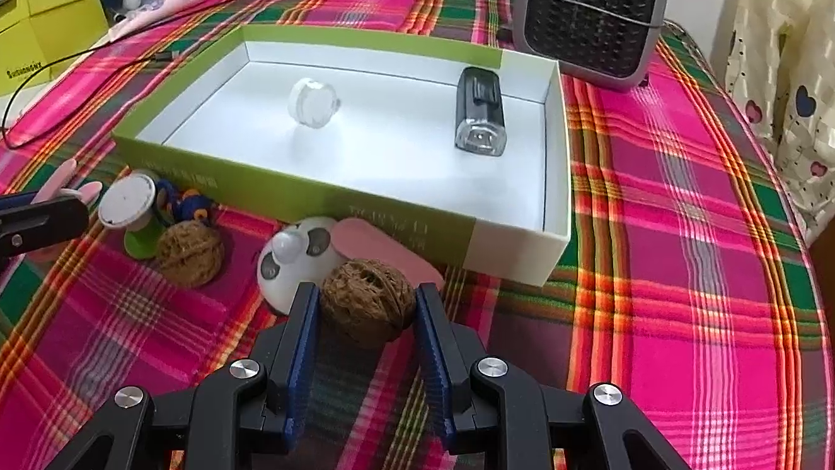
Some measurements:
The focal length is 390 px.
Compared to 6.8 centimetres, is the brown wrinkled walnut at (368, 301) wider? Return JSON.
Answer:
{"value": false}
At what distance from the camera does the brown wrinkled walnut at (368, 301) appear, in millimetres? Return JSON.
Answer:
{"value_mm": 106}
